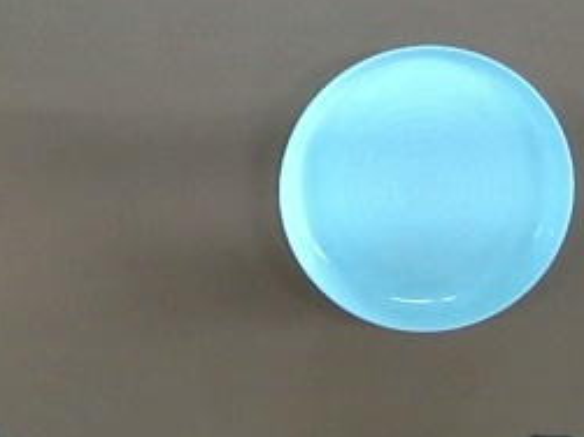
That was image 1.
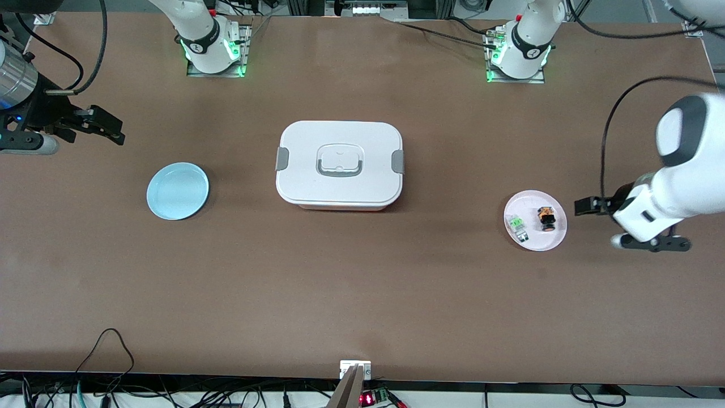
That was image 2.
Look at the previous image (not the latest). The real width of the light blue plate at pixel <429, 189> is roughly 18.5 cm.
